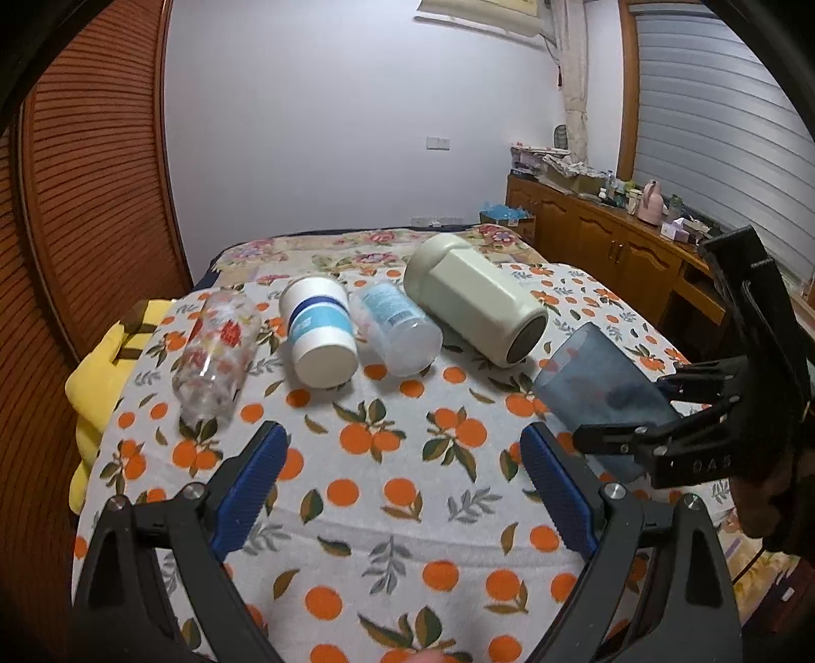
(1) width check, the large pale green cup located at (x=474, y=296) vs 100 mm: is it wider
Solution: No
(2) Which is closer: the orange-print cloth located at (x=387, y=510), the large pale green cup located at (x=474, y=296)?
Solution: orange-print cloth
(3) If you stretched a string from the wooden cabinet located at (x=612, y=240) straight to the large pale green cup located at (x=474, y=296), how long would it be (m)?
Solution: 1.53
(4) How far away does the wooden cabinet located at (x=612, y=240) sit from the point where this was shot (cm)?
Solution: 131
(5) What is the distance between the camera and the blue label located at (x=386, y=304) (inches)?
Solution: 11
